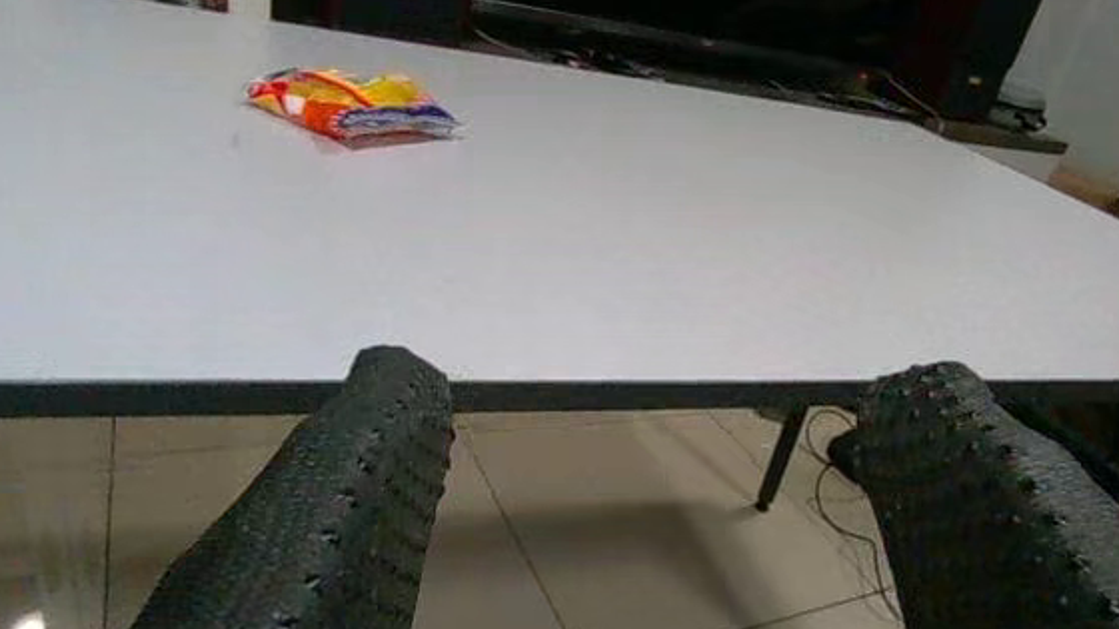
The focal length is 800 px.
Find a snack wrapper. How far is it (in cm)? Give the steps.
Pixel: (350, 108)
Edge pixels: (249, 102), (451, 114)
Apparent span = sqrt((451 - 249)^2 + (114 - 102)^2) = 202 px
Actual span ≈ 13.6 cm
Depth = focal length * actual span / apparent span = 800 * 13.6 / 202 = 53.9 cm
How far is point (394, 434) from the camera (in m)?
0.081
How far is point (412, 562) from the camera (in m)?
0.084
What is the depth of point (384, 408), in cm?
8.4
